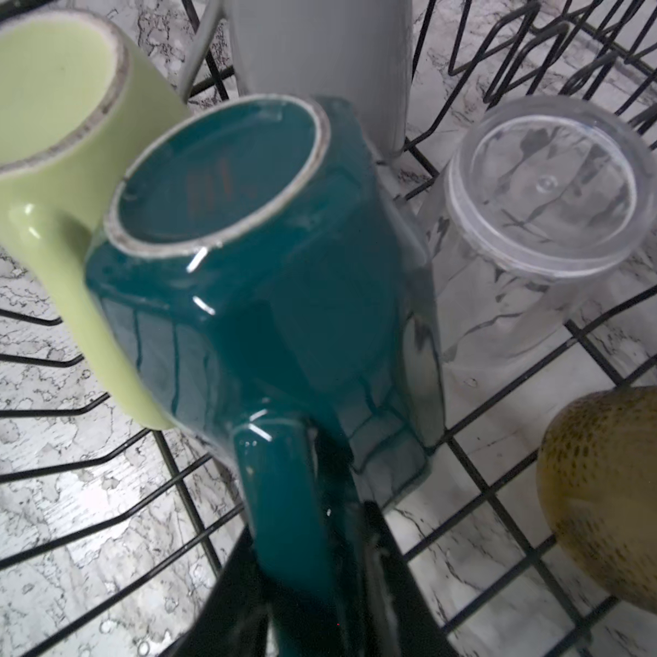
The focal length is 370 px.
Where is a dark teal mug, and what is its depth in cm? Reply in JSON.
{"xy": [259, 281], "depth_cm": 5.8}
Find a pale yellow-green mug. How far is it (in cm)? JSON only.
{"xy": [44, 113], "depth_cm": 9.0}
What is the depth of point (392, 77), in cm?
13.8
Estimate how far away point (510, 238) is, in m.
0.110
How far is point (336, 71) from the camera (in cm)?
12.8
